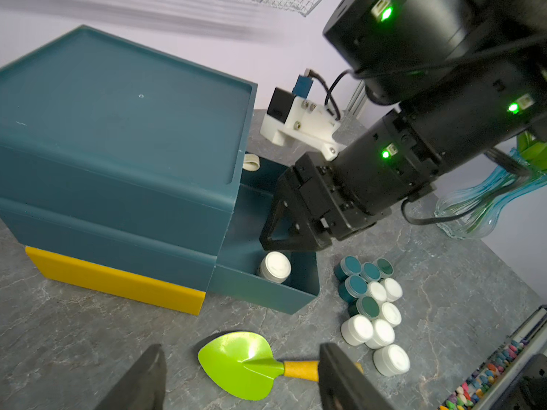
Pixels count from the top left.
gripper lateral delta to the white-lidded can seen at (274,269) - right 4 cm
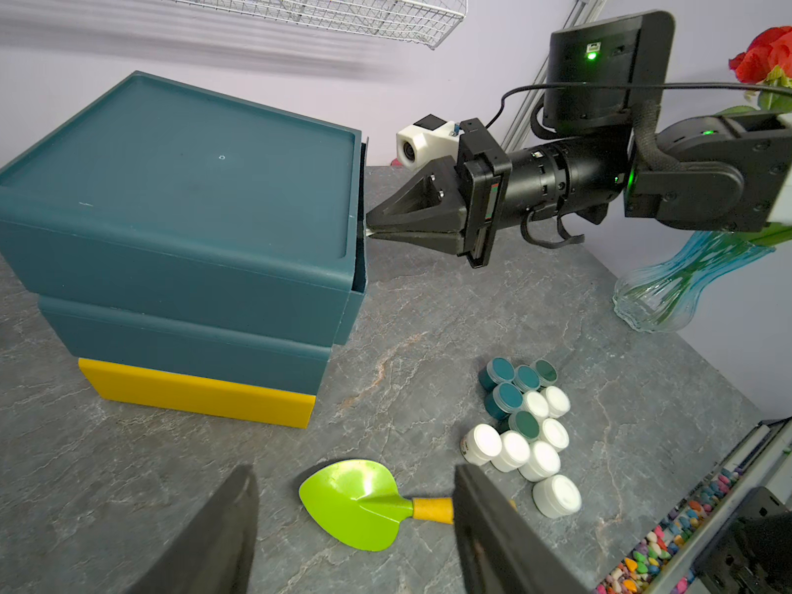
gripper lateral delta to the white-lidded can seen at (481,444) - right 14 cm
